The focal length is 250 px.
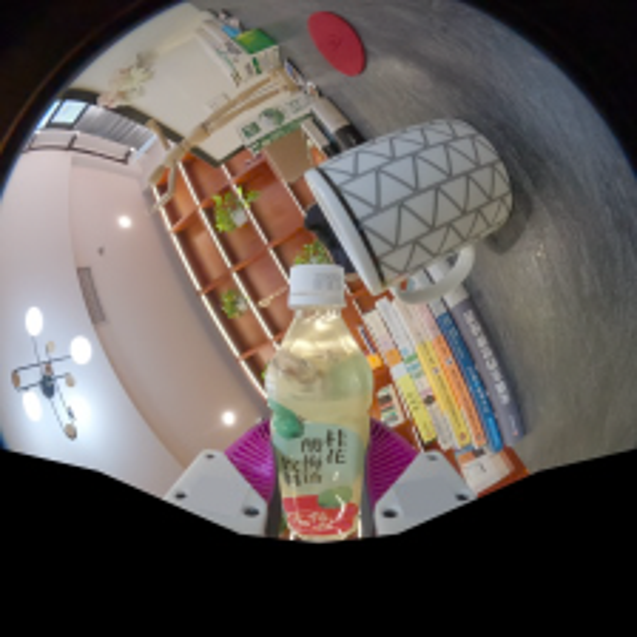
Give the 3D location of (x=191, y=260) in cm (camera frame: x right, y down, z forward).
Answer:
(-138.1, -61.4, 237.7)

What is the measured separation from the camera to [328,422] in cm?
9.8

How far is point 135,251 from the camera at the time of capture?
185.1 cm

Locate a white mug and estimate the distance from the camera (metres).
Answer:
(416, 200), 0.090 metres

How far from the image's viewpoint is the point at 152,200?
2.176 metres

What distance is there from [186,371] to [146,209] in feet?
6.400

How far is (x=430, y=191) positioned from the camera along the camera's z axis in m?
0.088

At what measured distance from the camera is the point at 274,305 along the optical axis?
2.504 meters

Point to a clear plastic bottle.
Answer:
[314, 399]

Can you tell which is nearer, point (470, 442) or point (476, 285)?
point (476, 285)

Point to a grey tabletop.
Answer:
[527,115]

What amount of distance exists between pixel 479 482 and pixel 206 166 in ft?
11.758

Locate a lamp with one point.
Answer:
(44,365)

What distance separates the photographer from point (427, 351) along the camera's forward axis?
25.9 cm

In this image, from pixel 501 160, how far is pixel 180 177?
3185mm

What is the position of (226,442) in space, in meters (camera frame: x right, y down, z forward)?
(-0.864, 1.149, 1.957)

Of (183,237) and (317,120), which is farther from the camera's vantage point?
(183,237)

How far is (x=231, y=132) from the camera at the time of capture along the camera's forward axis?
0.927 meters

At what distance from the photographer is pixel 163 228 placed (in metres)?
2.261

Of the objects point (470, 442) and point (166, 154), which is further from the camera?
point (166, 154)

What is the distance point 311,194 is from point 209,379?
204.0 centimetres
